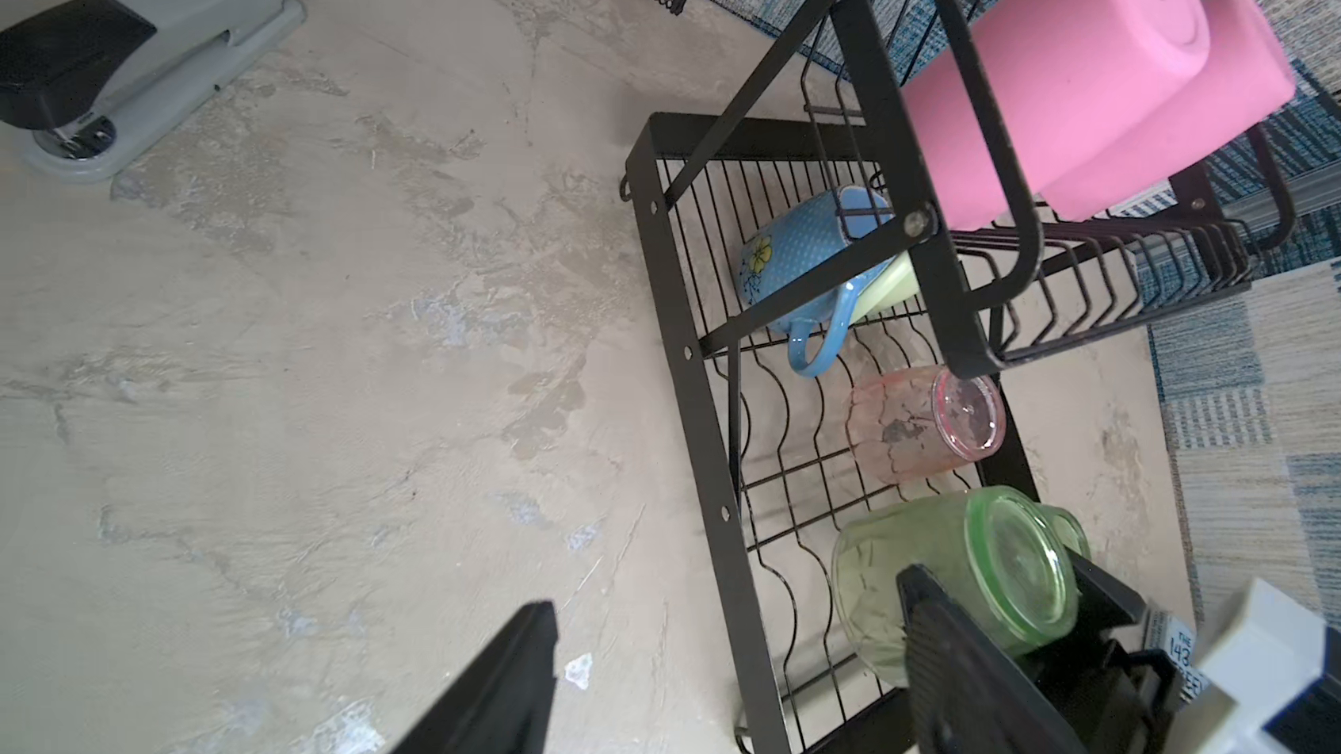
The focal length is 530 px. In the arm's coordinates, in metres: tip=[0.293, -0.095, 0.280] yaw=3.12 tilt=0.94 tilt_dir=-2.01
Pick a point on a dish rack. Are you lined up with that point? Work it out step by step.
Dish rack: pixel (669, 264)
Where the gripper would land, going straight down: (520, 573)
Error right in the picture ≈ 0.062 m
Error up in the picture ≈ 0.178 m
Picture right, in the arm's axes = (cos(yaw), sin(yaw)) = (cos(3.12), sin(3.12)) = (-1.000, 0.022)
Picture up, in the arm's axes = (-sin(yaw), cos(yaw)) = (-0.022, -1.000)
Move = error right · picture right + error up · picture up = 0.062 · (-1.000, 0.022) + 0.178 · (-0.022, -1.000) = (-0.066, -0.177) m
Target = tip + move = (0.293, -0.095) + (-0.066, -0.177) = (0.227, -0.272) m
Distance to move = √((-0.066)² + (-0.177)²) = 0.189 m
Lined up (within 0.02 m)? 0.189 ≥ 0.02, so no
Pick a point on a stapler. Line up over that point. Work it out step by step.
Stapler: pixel (150, 57)
Where the gripper would land, going straight down: (520, 573)
Error right in the picture ≈ -0.208 m
Error up in the picture ≈ 0.226 m
Picture right, in the arm's axes = (cos(yaw), sin(yaw)) = (cos(3.12), sin(3.12)) = (-1.000, 0.022)
Picture up, in the arm's axes = (-sin(yaw), cos(yaw)) = (-0.022, -1.000)
Move = error right · picture right + error up · picture up = -0.208 · (-1.000, 0.022) + 0.226 · (-0.022, -1.000) = (0.203, -0.231) m
Target = tip + move = (0.293, -0.095) + (0.203, -0.231) = (0.496, -0.326) m
Distance to move = √(0.203² + (-0.231)²) = 0.308 m
Lined up before the move (within 0.02 m)? 0.308 ≥ 0.02, so no
